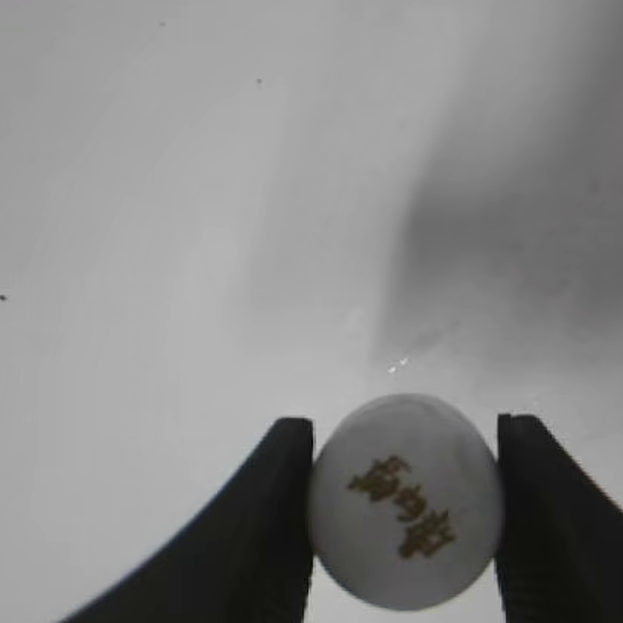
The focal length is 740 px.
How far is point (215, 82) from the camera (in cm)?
14.2
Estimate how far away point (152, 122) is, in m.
0.146
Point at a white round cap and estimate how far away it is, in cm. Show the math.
Pixel: (403, 491)
Opposite edges: (404, 395), (404, 610)
Size in the image = 610 − 395 = 215 px
Physical size ≈ 2.9 cm
Depth = focal length × physical size / size in the image = 740 × 2.9 / 215 = 10.0 cm
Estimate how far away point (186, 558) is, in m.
0.079
